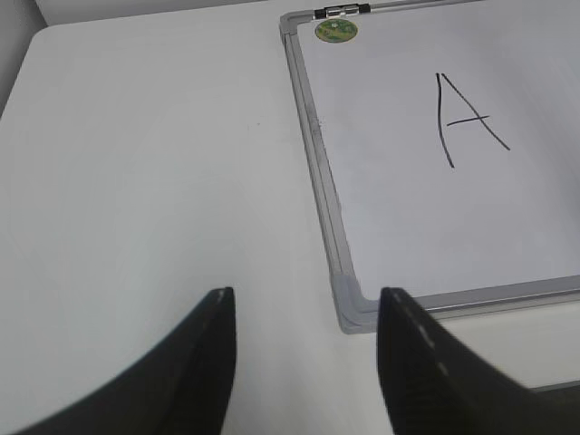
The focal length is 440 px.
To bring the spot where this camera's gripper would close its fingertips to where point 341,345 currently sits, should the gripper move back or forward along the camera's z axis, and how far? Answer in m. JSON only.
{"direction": "forward", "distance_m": 0.225}

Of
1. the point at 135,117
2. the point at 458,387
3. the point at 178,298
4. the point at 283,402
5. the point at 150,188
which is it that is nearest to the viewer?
the point at 458,387

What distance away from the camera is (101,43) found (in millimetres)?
622

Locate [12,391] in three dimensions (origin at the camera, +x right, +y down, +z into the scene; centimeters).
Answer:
(-20.9, 14.2, 33.7)

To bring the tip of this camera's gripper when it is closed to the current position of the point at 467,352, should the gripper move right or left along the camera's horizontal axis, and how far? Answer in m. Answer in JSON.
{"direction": "right", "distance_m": 0.031}

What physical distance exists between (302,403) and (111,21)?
1.946 feet

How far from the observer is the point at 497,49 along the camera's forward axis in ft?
1.82

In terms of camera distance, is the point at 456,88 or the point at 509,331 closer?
the point at 509,331

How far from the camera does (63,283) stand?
0.39 meters

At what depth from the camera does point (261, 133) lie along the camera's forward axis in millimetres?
494

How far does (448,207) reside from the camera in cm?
41.4

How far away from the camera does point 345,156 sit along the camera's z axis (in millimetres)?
462

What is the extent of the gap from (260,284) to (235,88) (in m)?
0.27

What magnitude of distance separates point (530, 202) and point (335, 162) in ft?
0.60

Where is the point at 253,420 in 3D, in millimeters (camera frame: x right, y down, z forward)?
(-26, 153, 317)

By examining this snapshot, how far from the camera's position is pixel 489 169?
439 mm

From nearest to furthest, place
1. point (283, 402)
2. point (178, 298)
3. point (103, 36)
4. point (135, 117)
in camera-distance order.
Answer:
point (283, 402), point (178, 298), point (135, 117), point (103, 36)

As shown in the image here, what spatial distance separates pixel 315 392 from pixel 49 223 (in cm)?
29.7

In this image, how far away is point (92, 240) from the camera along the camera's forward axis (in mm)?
419

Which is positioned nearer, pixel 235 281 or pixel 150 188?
pixel 235 281

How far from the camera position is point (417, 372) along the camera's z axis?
8.5cm

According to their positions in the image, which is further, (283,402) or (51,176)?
(51,176)

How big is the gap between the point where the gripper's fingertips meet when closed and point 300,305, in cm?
25.2

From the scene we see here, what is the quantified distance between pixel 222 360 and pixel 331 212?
1.056ft

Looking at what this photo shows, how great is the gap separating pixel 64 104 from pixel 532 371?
552 millimetres

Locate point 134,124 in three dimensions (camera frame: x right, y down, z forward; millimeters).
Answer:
(-179, -90, 514)

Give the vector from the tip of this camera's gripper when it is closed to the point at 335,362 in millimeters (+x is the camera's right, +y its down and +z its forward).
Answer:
(32, 86, 218)
